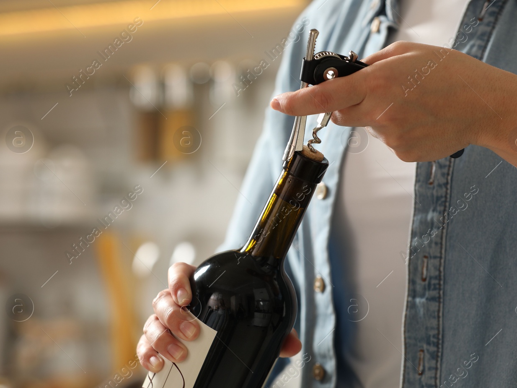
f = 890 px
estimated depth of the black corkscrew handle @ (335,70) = 581 mm.
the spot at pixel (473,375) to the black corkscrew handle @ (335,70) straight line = 270 mm.
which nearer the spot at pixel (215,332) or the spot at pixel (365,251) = The spot at pixel (215,332).
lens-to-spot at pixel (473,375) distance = 690 mm.
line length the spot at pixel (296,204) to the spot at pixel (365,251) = 132 mm.
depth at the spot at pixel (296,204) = 651 mm.
